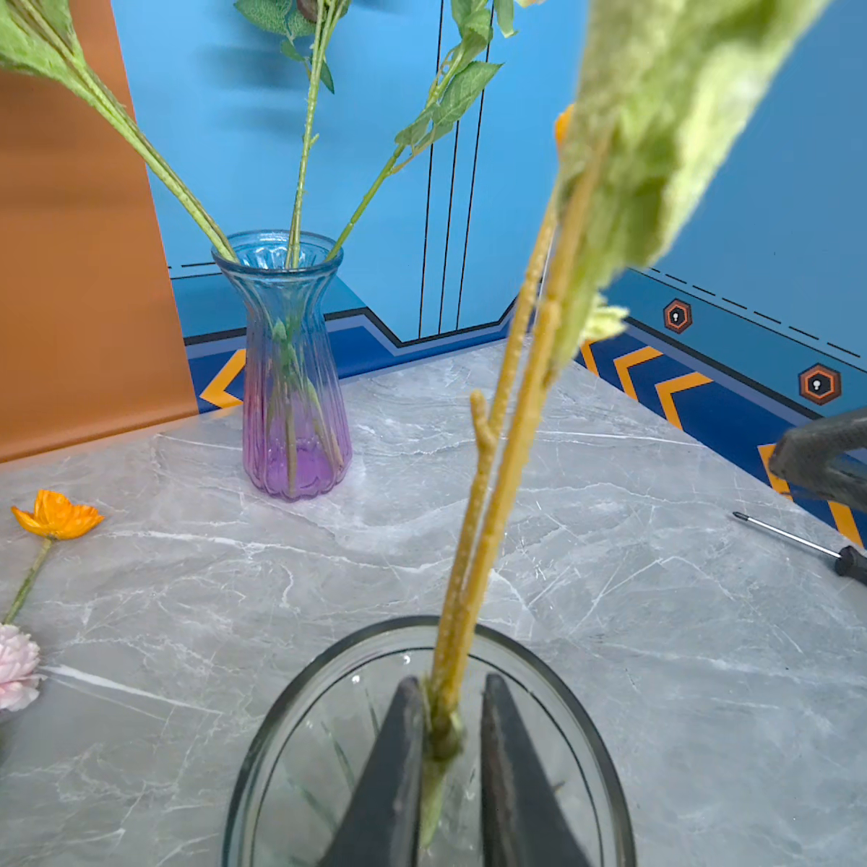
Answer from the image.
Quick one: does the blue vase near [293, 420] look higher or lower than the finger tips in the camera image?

higher

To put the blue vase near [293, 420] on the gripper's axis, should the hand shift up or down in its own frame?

down

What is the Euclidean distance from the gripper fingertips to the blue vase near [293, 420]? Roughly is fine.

15 in

